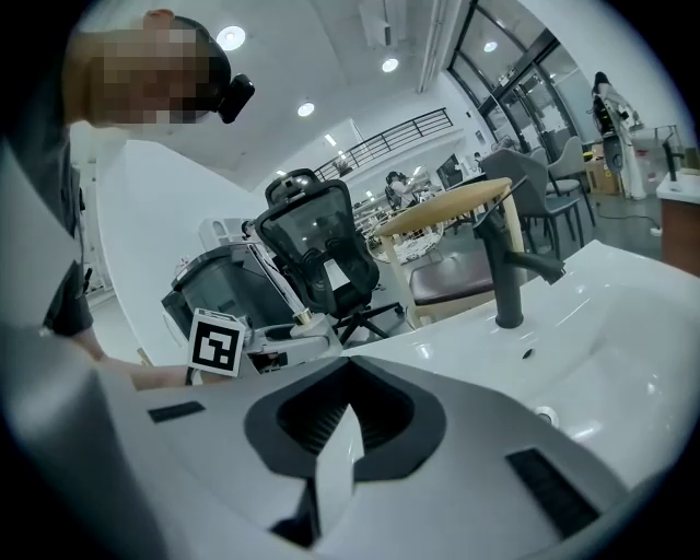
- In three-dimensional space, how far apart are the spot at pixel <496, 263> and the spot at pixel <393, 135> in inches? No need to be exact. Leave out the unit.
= 243
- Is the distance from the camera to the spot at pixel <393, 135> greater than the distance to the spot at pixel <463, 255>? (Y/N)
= Y
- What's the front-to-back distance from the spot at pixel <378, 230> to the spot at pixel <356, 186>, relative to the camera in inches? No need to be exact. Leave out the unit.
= 175
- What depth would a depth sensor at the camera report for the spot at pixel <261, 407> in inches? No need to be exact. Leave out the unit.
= 2
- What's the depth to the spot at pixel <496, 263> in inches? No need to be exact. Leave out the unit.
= 7
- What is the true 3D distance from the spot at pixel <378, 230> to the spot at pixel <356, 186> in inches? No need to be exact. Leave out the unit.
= 206
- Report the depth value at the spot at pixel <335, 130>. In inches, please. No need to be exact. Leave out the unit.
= 175
